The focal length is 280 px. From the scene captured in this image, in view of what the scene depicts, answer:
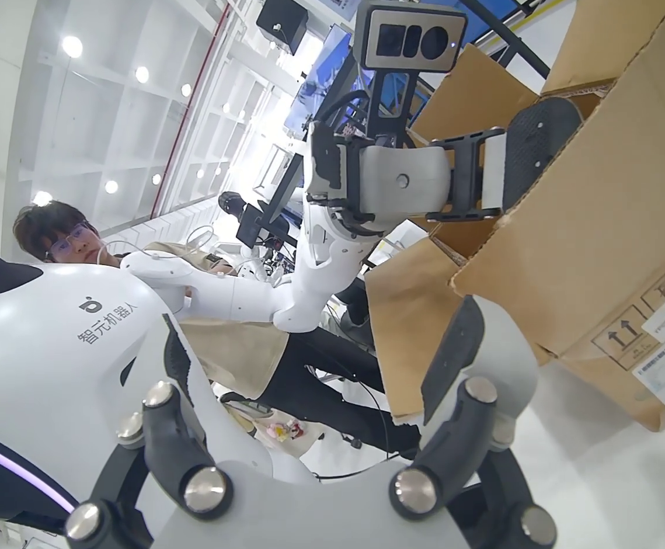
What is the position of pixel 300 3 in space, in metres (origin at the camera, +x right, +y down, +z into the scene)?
(-0.408, -3.448, 3.542)

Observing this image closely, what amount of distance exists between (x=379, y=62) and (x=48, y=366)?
36.8 cm

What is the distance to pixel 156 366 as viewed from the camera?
0.285 ft

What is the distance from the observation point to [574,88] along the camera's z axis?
307mm

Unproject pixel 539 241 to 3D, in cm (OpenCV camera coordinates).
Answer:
(10.9, -1.6, 14.8)

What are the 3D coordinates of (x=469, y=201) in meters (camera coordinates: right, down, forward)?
(0.081, -0.041, 0.170)

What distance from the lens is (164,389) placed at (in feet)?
0.256

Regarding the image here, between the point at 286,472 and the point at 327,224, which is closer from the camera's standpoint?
the point at 327,224

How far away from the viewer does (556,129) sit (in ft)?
0.425

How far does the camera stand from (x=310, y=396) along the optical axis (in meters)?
1.026

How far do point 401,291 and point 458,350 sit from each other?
0.905ft

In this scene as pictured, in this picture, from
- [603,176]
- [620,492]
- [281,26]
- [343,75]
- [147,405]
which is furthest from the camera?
[281,26]

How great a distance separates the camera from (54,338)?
250 millimetres

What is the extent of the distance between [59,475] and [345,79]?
954mm

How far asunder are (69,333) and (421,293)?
37.0cm

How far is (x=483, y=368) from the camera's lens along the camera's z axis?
0.074 metres

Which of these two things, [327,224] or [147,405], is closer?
[147,405]

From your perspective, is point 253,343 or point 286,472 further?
point 253,343

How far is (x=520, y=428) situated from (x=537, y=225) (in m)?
0.312

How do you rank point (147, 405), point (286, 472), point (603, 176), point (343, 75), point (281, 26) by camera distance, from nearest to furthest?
point (147, 405) → point (603, 176) → point (286, 472) → point (343, 75) → point (281, 26)

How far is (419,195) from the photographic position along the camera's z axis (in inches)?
7.04

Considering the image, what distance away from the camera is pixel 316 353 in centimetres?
108.0

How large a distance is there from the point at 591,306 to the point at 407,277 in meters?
0.223
